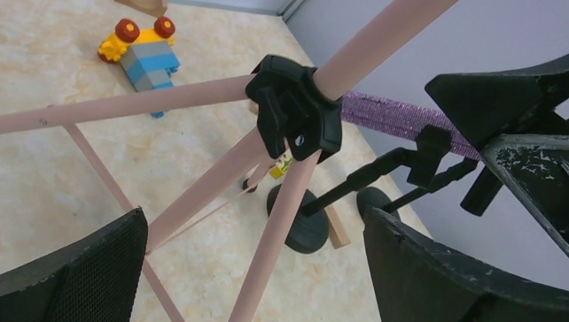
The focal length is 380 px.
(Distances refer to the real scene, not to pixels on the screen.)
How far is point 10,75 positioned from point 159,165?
182 mm

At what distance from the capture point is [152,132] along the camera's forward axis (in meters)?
0.470

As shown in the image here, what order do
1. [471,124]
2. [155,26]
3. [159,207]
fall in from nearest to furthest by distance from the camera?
[471,124] < [159,207] < [155,26]

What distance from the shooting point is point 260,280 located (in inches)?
8.72

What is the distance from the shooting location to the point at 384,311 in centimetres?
12.6

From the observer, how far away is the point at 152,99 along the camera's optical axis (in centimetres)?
22.6

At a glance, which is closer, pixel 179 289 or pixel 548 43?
pixel 179 289

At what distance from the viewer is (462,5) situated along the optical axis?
77.2 cm

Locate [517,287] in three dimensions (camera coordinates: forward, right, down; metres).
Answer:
(0.076, 0.045, 0.025)

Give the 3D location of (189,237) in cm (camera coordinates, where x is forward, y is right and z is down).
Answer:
(42.7, -10.9, 8.7)

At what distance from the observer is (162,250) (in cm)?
39.5

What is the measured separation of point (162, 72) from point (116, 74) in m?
0.060

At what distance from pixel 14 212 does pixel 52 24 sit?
10.20 inches

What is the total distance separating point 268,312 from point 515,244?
24.39 inches

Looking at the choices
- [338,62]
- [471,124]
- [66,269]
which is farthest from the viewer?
[471,124]

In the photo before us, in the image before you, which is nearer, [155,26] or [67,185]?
[67,185]

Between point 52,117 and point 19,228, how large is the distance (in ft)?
0.448

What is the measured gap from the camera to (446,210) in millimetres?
879

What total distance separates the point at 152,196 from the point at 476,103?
0.328 m

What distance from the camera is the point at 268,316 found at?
44.3 centimetres

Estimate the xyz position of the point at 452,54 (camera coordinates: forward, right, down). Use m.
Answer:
(0.800, 0.336, -0.215)

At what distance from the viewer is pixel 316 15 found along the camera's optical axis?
0.936 metres

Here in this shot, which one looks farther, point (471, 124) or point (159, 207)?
point (159, 207)
